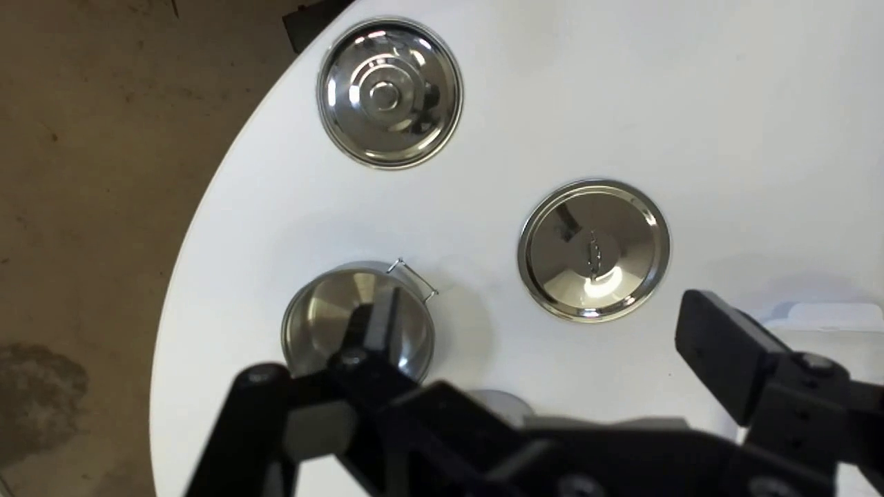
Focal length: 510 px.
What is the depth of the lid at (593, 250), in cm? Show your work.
True span ≈ 10.0 cm
Edge pixels: (548, 311), (638, 191)
Span in pixels = √((638 - 548)² + (311 - 191)²) = 150 px
Distance from the camera = focal length × true span / span in pixels = 510 × 10.0 / 150 = 34.0 cm
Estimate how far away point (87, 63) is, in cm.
109.9
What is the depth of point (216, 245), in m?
0.361
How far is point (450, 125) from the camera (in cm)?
32.9
